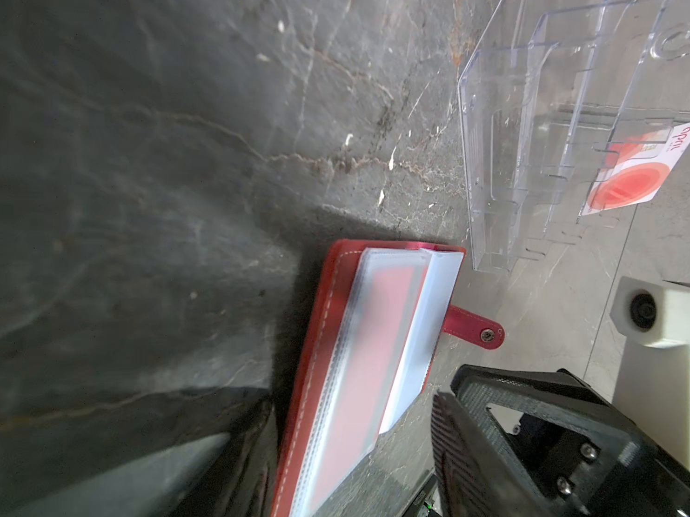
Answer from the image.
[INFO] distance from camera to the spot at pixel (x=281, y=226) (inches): 3.1
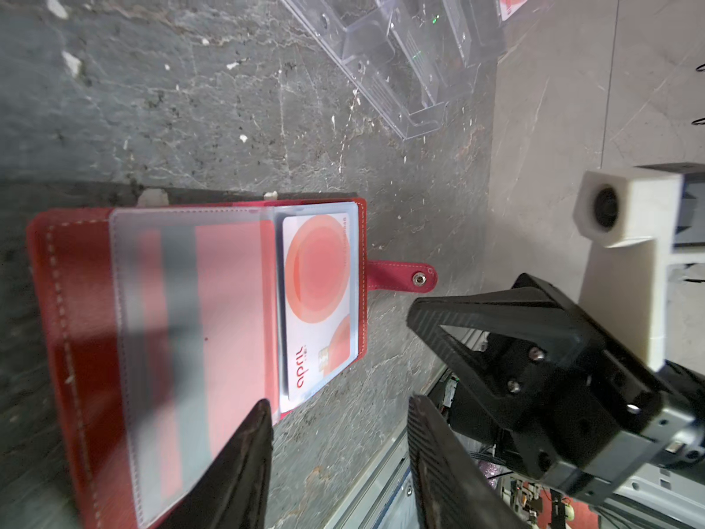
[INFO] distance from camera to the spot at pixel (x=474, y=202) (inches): 19.6
